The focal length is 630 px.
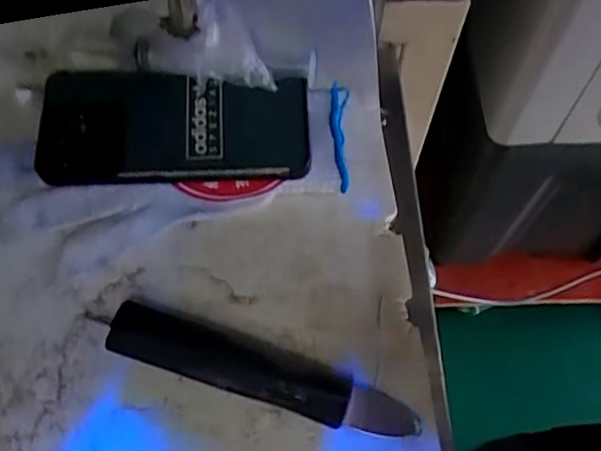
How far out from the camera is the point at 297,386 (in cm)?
32.6

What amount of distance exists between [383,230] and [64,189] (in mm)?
197

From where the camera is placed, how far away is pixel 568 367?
1.099 m

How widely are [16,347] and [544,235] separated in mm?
845

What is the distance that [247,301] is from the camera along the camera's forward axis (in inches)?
14.17

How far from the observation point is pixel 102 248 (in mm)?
368

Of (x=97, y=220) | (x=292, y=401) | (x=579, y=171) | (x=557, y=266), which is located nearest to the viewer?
(x=292, y=401)

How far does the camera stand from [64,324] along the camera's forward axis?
0.348 m

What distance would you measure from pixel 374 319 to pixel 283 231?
76 mm

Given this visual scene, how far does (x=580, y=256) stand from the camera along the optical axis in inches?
42.07

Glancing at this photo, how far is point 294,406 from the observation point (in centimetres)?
32.4

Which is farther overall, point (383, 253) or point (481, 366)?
point (481, 366)

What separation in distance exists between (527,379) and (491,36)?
28.97 inches

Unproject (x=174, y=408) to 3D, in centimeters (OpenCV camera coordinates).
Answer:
(-6.6, 9.6, 33.2)

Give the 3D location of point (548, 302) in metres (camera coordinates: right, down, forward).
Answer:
(0.399, 0.124, 1.014)

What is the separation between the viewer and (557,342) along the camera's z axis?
3.512 feet

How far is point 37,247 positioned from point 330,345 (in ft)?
0.585

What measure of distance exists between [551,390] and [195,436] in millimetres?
952

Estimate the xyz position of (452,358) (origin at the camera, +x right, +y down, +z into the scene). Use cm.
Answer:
(25.7, 22.4, 106.3)

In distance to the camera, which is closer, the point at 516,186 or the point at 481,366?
the point at 516,186

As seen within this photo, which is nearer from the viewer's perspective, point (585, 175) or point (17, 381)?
point (17, 381)

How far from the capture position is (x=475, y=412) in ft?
3.626

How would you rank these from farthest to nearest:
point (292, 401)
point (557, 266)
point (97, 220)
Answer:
1. point (557, 266)
2. point (97, 220)
3. point (292, 401)
